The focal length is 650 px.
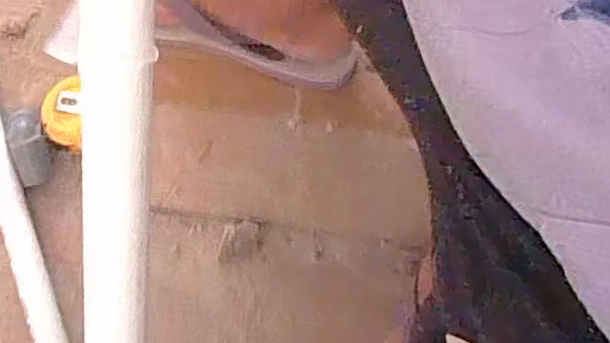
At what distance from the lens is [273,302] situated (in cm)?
56.1

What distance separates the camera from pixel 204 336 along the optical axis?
539 mm

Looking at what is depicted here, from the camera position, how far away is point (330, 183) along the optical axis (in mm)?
593

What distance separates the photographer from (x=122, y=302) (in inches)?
8.75

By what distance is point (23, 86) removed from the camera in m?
0.556

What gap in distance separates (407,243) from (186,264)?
7.33 inches

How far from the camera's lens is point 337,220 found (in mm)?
586

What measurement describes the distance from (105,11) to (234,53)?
1.341 ft

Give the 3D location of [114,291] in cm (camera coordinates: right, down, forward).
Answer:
(-6.6, 4.2, 22.0)

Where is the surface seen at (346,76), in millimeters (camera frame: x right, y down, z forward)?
(32, -86, 603)

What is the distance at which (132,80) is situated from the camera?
0.617 feet

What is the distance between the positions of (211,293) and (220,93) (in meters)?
0.178

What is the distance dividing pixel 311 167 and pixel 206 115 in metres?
0.102

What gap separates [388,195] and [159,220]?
198mm

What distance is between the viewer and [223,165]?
1.872 feet

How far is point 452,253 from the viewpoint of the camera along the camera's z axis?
1.253ft

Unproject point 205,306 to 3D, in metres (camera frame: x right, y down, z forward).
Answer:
(-0.085, 0.110, 0.545)
